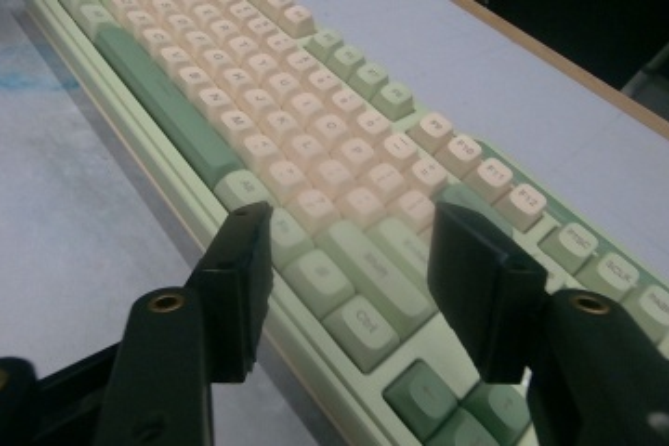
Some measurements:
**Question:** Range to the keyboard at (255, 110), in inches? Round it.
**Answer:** Roughly 8 inches.

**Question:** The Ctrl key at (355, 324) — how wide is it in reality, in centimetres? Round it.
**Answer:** Close to 2 centimetres.

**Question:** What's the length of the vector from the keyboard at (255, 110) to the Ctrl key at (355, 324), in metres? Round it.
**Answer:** Approximately 0.11 metres.

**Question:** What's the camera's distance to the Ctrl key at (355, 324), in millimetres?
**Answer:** It's 136 millimetres away.

